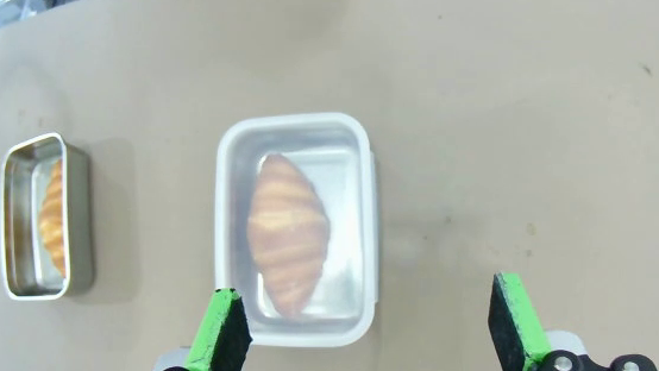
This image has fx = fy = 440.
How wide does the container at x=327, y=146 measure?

approx. 13.5 centimetres

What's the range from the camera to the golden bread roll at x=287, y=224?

approx. 35.7 centimetres

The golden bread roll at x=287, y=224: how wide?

approx. 7.1 centimetres

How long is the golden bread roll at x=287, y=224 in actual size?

approx. 13.9 centimetres

